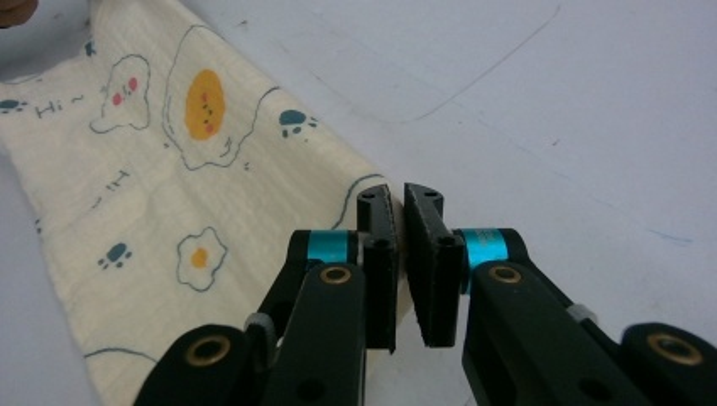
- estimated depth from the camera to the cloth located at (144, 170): 21.3 cm.
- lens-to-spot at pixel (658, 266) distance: 13.3 cm.
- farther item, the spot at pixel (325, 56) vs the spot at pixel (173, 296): The spot at pixel (325, 56).
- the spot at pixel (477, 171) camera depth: 16.8 cm.
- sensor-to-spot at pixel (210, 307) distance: 16.1 cm.
